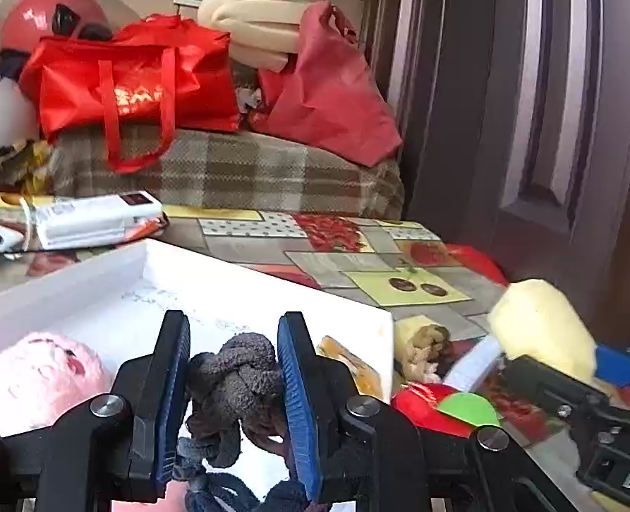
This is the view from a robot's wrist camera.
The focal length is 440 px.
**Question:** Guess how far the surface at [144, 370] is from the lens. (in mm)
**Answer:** 89

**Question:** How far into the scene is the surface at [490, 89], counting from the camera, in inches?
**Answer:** 38.5

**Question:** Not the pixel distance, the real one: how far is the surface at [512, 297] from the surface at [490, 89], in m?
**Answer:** 0.957

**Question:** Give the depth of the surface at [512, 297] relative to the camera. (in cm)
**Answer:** 19.6

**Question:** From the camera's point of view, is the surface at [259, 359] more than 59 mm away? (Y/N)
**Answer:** Y.

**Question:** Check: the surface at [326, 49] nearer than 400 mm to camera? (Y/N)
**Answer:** N.

